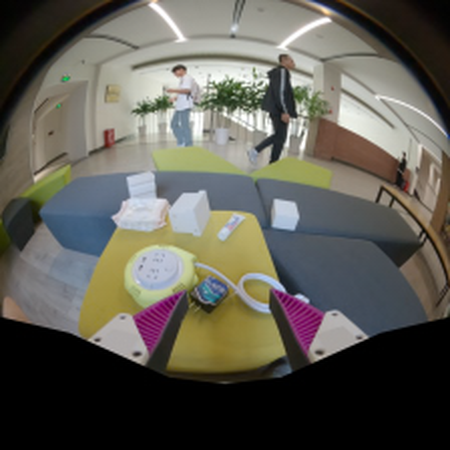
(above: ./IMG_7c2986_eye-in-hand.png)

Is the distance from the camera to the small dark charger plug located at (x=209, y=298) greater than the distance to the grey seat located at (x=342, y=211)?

no

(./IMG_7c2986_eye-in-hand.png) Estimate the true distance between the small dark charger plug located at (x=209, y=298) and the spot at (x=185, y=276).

about 5.8 centimetres

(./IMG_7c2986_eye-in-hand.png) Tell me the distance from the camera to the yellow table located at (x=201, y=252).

about 39.6 centimetres

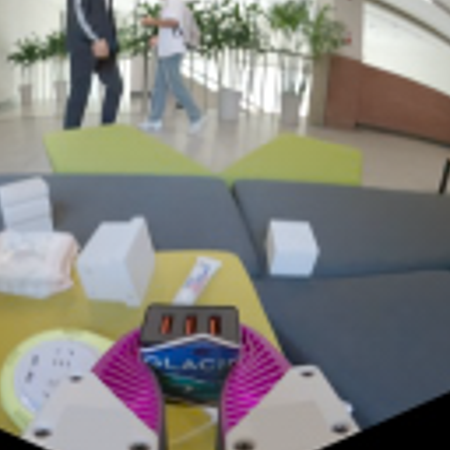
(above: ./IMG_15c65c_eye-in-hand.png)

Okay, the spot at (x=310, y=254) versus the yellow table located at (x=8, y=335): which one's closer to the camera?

the yellow table located at (x=8, y=335)

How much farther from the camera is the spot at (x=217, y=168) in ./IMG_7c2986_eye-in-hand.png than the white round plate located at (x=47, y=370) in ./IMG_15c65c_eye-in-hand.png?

84.7 centimetres

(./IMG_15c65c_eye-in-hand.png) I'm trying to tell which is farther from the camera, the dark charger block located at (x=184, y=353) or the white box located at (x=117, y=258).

the white box

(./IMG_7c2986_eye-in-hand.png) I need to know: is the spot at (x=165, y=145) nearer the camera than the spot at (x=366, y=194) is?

no

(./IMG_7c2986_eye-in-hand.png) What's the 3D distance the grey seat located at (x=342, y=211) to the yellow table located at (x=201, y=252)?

about 70.0 centimetres

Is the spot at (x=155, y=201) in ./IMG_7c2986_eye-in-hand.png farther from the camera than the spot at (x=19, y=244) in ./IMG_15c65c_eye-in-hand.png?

yes

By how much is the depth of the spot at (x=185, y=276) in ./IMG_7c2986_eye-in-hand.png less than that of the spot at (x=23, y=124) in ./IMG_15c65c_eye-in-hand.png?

294.2 centimetres

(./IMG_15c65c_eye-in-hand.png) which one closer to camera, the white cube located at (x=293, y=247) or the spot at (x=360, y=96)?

the white cube located at (x=293, y=247)

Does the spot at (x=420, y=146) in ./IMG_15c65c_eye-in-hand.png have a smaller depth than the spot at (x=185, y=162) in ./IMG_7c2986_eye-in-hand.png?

no

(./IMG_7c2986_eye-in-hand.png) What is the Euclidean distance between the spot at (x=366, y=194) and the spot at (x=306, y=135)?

about 257.2 centimetres

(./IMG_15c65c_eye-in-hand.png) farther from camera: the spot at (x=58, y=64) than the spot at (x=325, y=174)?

yes

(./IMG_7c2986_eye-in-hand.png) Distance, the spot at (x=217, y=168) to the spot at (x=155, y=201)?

about 67.7 centimetres

